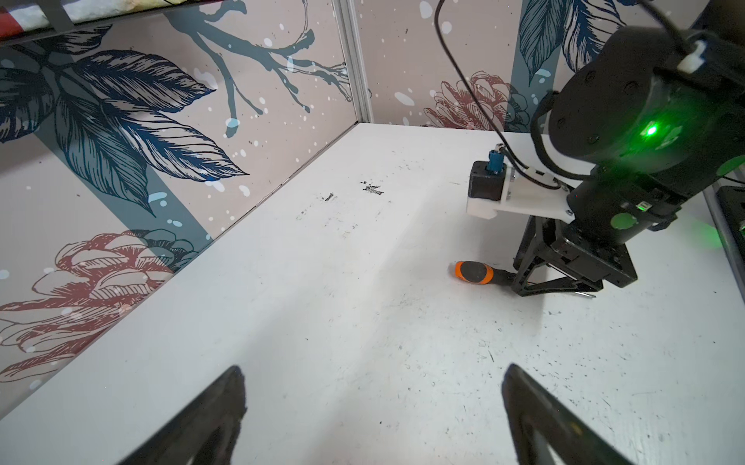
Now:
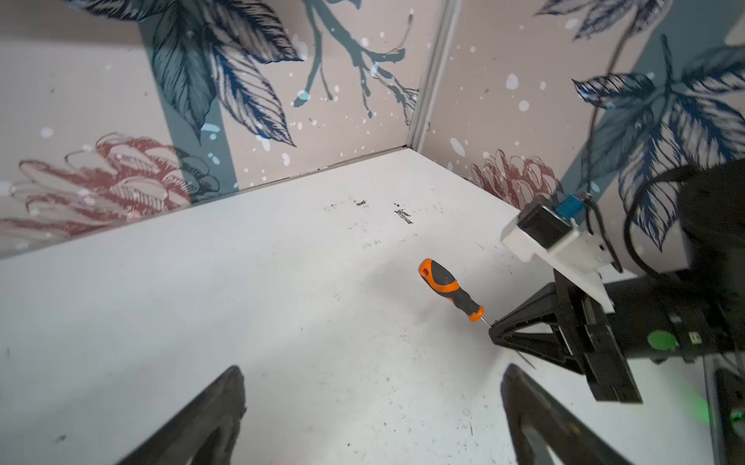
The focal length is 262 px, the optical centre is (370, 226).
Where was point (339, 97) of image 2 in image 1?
[269, 108]
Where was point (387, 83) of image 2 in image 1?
[310, 71]
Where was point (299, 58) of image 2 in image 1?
[210, 89]
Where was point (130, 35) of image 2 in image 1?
[33, 147]
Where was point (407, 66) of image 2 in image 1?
[322, 45]
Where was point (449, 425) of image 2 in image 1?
[470, 362]
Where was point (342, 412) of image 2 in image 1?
[366, 396]
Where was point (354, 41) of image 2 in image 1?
[257, 47]
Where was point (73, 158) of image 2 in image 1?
[40, 285]
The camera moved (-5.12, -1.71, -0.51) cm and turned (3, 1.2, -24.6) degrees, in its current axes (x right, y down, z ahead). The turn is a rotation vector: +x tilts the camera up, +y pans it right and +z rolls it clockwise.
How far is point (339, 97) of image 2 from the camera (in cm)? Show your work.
Match in image 1: (269, 108)
Lens distortion: small, but non-square pixels can throw off triangulation
Depth ≈ 61.5 cm
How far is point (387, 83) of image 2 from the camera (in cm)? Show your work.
Match in image 1: (310, 71)
Lens distortion: small, but non-square pixels can throw off triangulation
Depth ≈ 69.1 cm
